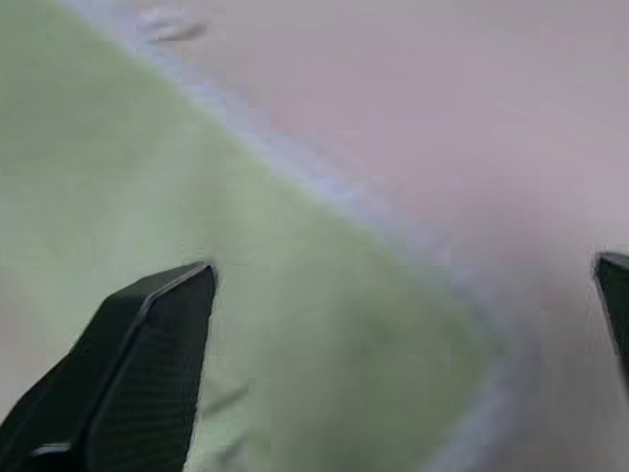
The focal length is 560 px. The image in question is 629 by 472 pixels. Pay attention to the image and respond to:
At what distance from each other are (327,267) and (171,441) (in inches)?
4.51

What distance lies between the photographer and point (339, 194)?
210 millimetres

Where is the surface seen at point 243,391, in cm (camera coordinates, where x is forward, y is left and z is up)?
(15.9, 2.0, -4.4)

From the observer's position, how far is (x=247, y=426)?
0.15 meters

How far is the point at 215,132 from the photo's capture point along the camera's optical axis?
0.24 m

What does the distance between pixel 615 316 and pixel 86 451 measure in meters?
0.08

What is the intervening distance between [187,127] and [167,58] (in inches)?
2.13

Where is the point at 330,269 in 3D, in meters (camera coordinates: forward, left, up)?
(0.188, -0.006, -0.011)

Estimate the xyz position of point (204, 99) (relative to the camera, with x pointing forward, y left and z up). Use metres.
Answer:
(0.252, 0.049, 0.061)

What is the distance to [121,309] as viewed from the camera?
0.07 metres

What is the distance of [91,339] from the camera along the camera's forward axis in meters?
0.07

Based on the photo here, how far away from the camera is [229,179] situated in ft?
0.72

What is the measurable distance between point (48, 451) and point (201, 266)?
0.04m

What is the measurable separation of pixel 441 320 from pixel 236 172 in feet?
0.34

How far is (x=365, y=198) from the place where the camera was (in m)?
0.21

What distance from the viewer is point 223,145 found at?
232 mm

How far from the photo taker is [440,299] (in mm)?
172

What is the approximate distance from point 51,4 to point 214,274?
277mm
